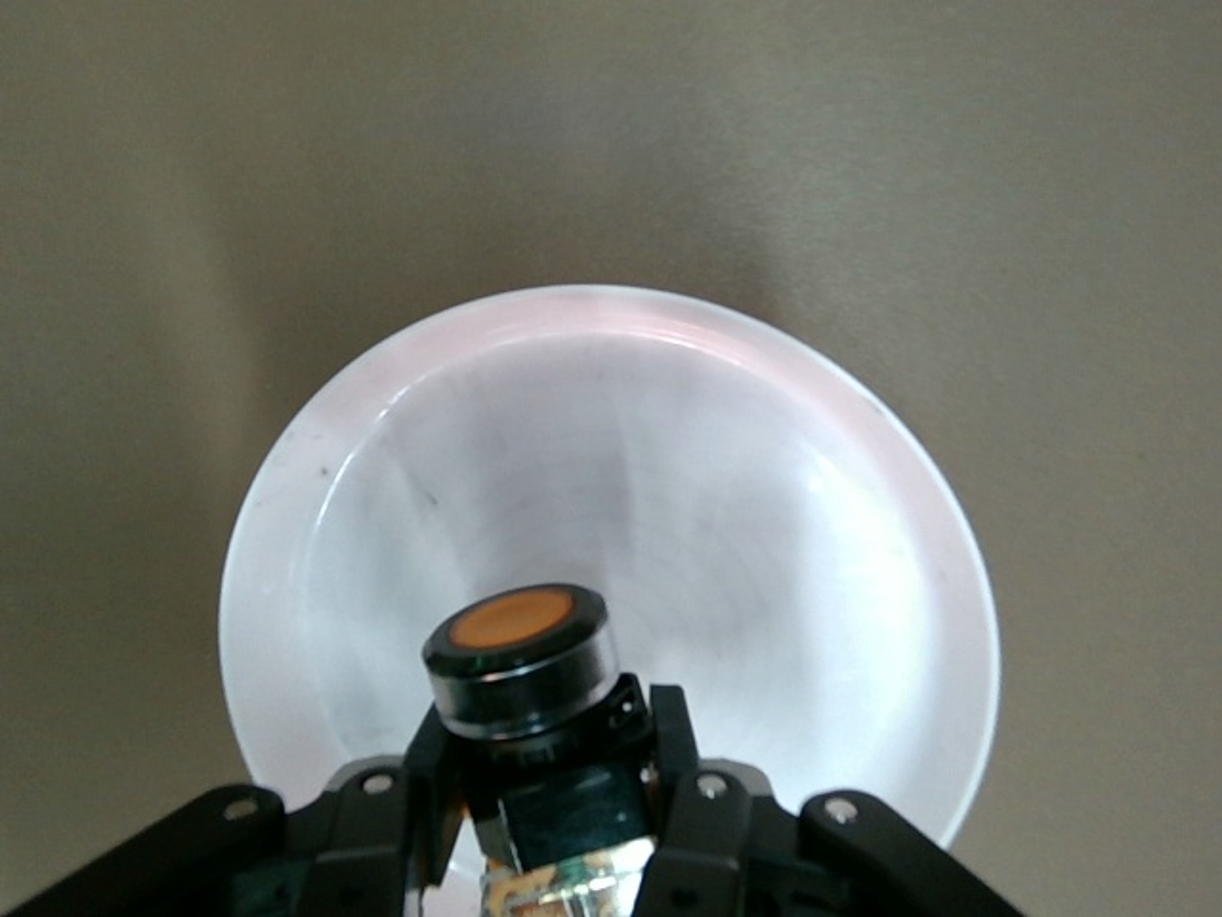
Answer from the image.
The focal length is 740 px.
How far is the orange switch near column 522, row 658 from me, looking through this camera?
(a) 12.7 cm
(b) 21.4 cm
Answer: a
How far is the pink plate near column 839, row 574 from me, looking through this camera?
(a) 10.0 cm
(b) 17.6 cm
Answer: b
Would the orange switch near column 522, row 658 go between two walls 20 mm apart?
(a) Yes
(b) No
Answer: b
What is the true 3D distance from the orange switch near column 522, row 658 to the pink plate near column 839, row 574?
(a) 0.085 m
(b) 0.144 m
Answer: a
